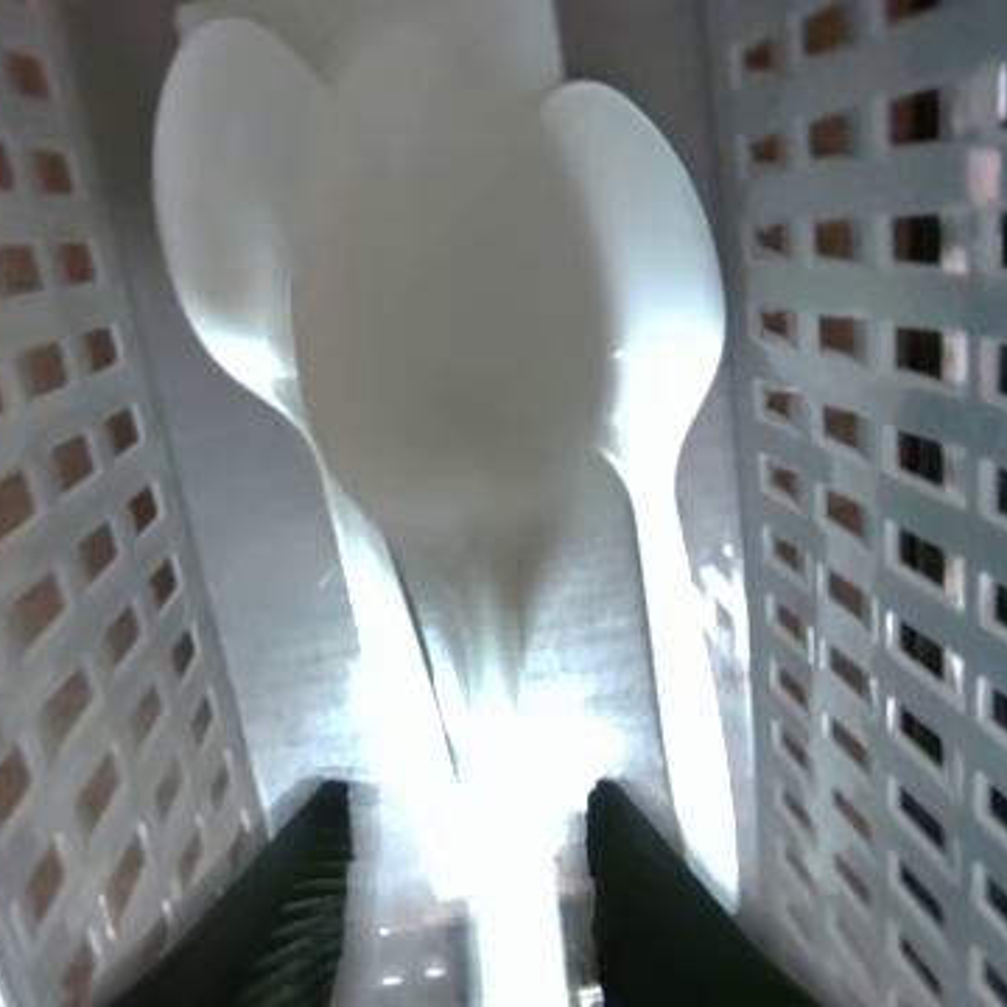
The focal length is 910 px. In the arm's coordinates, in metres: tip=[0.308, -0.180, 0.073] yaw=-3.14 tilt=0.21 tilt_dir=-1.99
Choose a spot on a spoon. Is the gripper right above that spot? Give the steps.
Spoon: at (639, 200)
Going straight down, the gripper lands at: (416, 575)
Error right in the image: about 0.037 m
Error up in the image: about 0.067 m
Image right, in the arm's axes = (cos(yaw), sin(yaw)) = (cos(-3.14), sin(-3.14)) = (-1.000, -0.002)
Image up, in the arm's axes = (-sin(yaw), cos(yaw)) = (0.002, -1.000)
Move = error right * image right + error up * image up = 0.037 * (-1.000, -0.002) + 0.067 * (0.002, -1.000) = (-0.037, -0.067) m
New position = tip + move = (0.308, -0.180) + (-0.037, -0.067) = (0.271, -0.247) m
Distance to move = sqrt((-0.037)^2 + (-0.067)^2) = 0.077 m
Lined up (within 0.02 m)? 0.077 >= 0.02, so no
